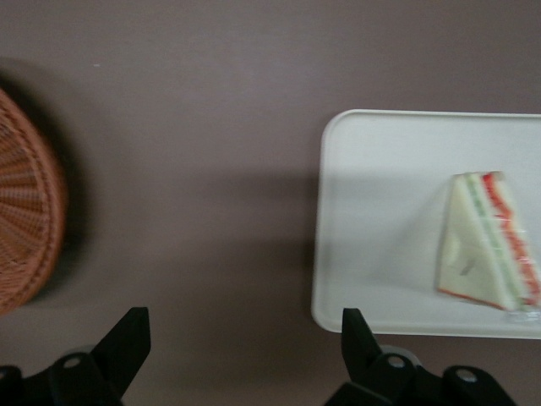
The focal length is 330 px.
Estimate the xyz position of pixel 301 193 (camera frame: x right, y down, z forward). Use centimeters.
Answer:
(3.2, -1.6, 37.3)

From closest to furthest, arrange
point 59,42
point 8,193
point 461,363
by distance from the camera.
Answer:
point 59,42 → point 8,193 → point 461,363

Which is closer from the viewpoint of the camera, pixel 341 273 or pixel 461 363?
pixel 341 273

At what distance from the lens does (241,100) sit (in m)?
0.350

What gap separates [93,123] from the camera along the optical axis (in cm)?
36.0

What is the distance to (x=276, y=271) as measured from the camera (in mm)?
400

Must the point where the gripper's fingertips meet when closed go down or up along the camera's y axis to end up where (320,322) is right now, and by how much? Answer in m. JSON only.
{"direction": "down", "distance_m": 0.092}

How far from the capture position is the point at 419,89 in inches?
13.40

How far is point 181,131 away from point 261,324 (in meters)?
0.256

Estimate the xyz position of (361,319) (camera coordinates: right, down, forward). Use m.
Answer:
(0.036, 0.045, 0.133)

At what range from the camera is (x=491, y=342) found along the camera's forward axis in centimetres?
41.4

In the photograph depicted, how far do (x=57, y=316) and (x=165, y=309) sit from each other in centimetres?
14.3

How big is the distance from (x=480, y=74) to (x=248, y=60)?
0.786ft

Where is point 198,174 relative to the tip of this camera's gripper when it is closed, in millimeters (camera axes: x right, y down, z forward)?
(-72, -90, 208)

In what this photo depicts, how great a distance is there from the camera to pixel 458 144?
35.1 centimetres

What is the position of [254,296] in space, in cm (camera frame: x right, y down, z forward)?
(-2.2, 11.1, 40.9)

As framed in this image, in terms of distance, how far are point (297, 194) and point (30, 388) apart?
0.301 metres

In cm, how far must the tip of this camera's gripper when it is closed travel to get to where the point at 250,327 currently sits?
27.8

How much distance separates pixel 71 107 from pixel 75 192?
9.5 cm

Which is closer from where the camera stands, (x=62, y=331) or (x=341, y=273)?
(x=341, y=273)

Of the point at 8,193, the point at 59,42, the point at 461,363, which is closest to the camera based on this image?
the point at 59,42

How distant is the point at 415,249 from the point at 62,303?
44.6cm

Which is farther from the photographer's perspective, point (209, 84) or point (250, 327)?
point (250, 327)

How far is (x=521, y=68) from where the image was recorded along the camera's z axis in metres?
0.332

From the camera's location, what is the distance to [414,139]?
0.352m

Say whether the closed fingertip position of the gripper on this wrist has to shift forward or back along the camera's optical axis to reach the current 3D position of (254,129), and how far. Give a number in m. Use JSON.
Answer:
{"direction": "forward", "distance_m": 0.194}

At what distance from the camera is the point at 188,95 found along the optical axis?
35.0 cm
